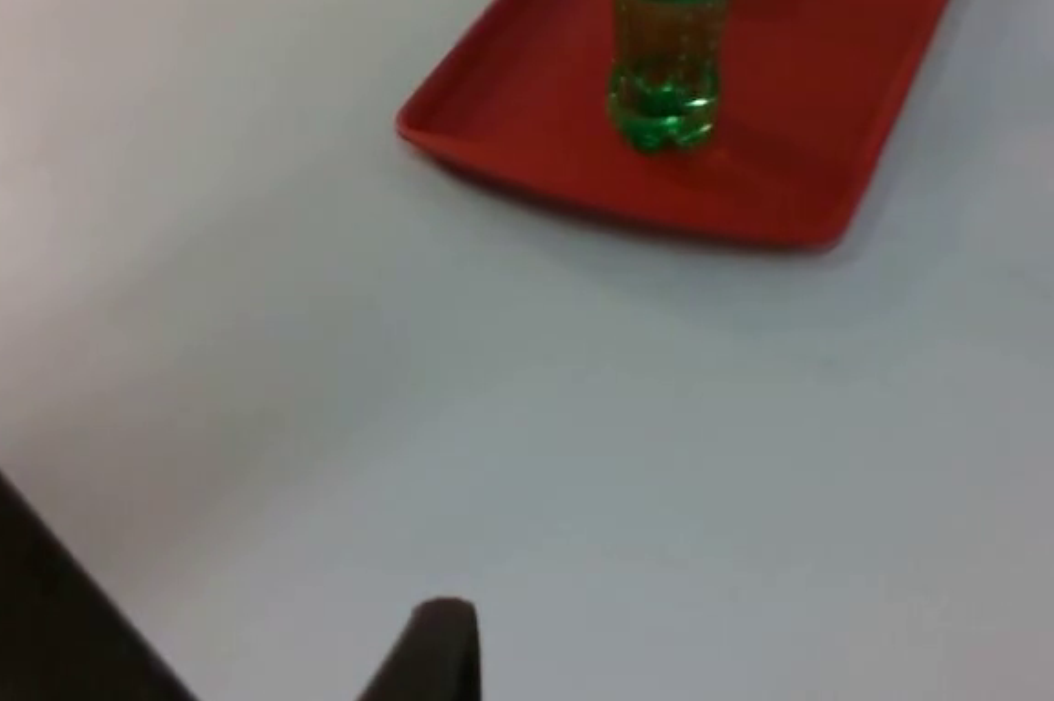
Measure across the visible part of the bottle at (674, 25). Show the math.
Actual size ≈ 5.4 cm
Edge pixels: (615, 25), (723, 26)
Size in the image = √((723 − 615)² + (26 − 25)²) = 108 px
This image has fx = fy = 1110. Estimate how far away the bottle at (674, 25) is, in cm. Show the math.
Depth = focal length × actual size ÷ size in the image = 1110 × 5.4 ÷ 108 = 55.5 cm
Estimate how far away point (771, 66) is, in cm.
65.6
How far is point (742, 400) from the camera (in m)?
0.49
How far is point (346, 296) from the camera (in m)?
0.56
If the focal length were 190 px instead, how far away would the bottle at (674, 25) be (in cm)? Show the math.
Depth = focal length × actual size ÷ size in the image = 190 × 5.4 ÷ 108 = 9.5 cm
